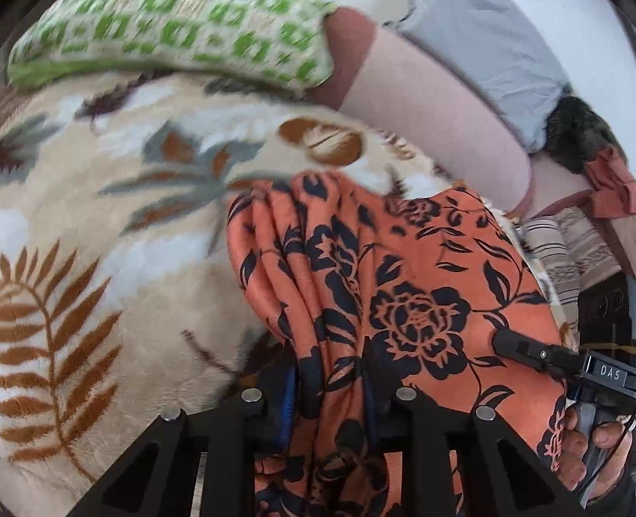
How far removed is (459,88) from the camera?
1.563ft

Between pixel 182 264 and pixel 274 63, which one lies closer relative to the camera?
pixel 182 264

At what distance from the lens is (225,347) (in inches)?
5.96

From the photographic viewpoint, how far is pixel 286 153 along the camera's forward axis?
0.946 ft

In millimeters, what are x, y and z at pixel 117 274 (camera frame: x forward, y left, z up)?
(137, 131, -8)

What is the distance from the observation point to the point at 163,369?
0.409 feet

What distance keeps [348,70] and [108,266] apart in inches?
19.41

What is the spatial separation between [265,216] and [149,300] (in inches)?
3.58

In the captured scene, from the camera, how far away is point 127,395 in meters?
0.10

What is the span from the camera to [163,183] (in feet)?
0.62

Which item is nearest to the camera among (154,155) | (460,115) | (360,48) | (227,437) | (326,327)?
(227,437)

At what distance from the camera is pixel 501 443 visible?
0.172 ft

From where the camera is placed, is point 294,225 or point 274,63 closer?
point 294,225

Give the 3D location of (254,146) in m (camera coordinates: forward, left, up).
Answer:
(0.268, 0.070, 0.123)

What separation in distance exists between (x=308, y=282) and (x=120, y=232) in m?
0.14

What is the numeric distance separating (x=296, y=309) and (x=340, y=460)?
0.07 metres

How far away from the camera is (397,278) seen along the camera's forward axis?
0.606 ft

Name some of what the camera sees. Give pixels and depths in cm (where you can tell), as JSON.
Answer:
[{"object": "green-and-white patterned pillow", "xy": [173, 25]}, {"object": "beige leaf-patterned blanket", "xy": [108, 238], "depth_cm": 14.5}, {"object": "grey pillow", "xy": [477, 42]}, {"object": "pink bolster", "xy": [434, 108], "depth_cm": 47.0}]
